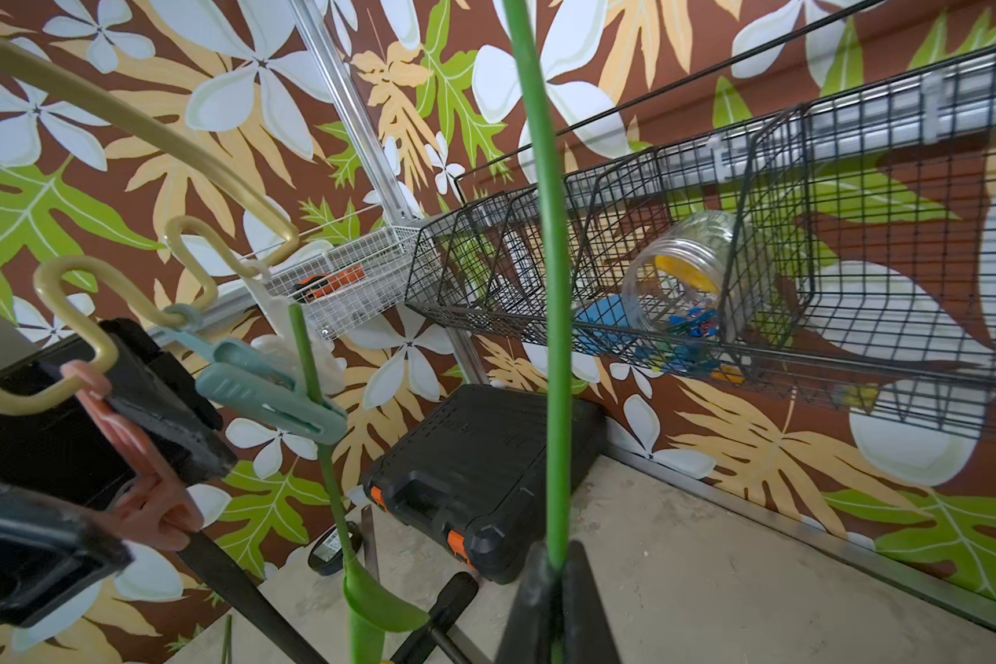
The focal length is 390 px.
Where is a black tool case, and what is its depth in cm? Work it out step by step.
Position in the image: (457, 481)
Opposite edges: (432, 538), (531, 392)
Size in the image = √((531 − 432)² + (538 − 392)²) = 176 px
Actual size ≈ 26.9 cm
Distance from the camera = focal length × actual size / size in the image = 390 × 26.9 / 176 = 59.6 cm
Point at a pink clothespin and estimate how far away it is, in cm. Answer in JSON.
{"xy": [152, 517], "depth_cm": 15.7}
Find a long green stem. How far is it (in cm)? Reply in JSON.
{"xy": [550, 179], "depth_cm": 7.1}
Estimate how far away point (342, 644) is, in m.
0.508
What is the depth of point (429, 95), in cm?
54.4
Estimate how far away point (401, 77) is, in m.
0.570
